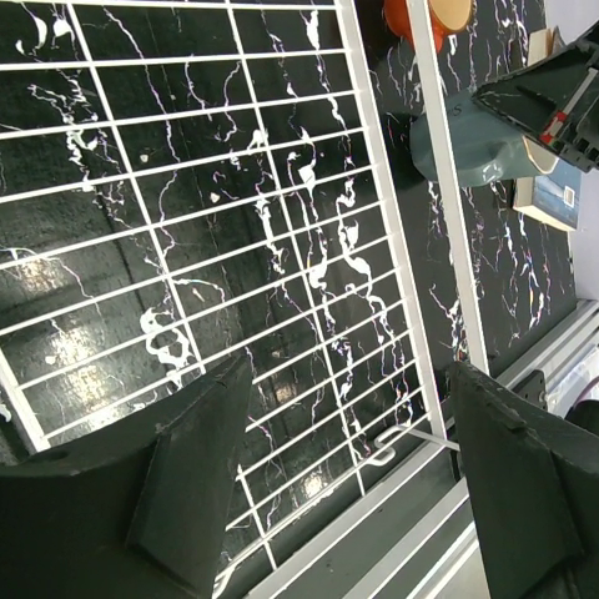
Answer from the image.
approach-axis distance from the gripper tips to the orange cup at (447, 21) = 0.34 metres
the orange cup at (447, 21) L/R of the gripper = right
